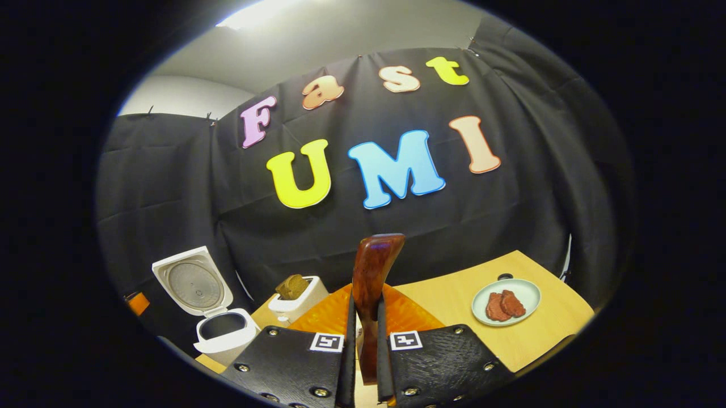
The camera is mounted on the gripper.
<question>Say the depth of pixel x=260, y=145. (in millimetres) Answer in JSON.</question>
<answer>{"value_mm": 847}</answer>
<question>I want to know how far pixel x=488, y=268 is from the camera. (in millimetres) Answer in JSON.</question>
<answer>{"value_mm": 519}</answer>
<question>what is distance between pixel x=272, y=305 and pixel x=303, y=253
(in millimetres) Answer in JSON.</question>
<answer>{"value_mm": 447}</answer>
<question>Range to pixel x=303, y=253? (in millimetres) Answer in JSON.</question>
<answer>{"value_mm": 857}</answer>
